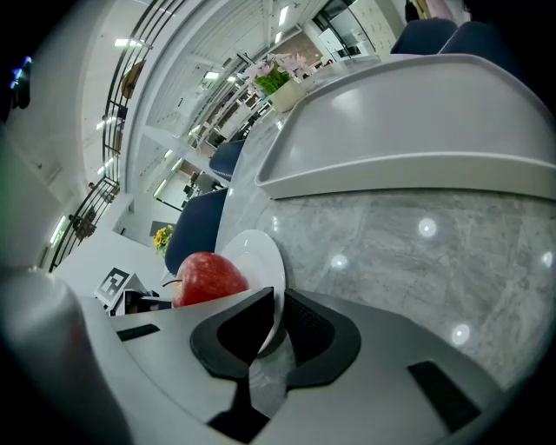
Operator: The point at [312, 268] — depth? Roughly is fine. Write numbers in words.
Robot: one hundred three millimetres
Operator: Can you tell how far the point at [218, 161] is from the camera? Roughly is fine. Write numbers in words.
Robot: five hundred eighty-six millimetres
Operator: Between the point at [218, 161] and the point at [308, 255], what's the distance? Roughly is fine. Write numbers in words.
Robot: six hundred seventy-five millimetres
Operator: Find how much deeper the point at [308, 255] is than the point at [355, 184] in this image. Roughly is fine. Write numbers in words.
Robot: twenty-one millimetres
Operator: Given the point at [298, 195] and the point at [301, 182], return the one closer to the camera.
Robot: the point at [301, 182]
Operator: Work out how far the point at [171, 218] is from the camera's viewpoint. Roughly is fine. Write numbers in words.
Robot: four thousand seven hundred eighty-two millimetres
